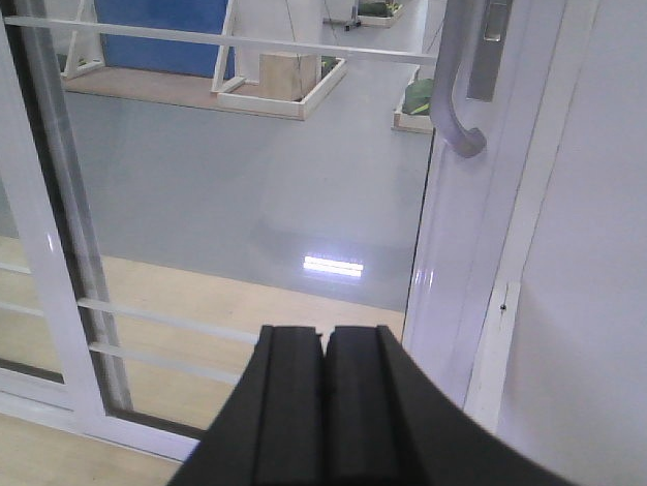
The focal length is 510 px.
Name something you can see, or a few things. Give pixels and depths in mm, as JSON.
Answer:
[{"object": "handle", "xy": [442, 97], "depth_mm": 522}]

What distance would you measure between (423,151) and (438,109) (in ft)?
0.34

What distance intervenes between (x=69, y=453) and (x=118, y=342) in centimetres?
31.7

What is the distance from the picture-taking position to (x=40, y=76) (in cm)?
70.9

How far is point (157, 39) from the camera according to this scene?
636mm

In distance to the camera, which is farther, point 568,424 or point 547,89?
point 568,424

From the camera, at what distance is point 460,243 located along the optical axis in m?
0.66

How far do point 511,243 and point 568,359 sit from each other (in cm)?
20.2

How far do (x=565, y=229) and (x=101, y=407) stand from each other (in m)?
0.94

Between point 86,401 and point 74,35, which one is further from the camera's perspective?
point 86,401

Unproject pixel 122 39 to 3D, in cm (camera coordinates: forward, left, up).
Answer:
(65.5, 26.0, 26.3)

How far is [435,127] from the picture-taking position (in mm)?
601

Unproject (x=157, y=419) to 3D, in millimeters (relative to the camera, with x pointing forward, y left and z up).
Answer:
(1074, 344, -366)

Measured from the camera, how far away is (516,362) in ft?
2.42

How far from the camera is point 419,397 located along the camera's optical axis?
87 millimetres

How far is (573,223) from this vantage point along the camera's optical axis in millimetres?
619

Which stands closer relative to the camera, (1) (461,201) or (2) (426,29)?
(2) (426,29)

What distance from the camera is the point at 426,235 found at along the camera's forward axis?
66.8cm
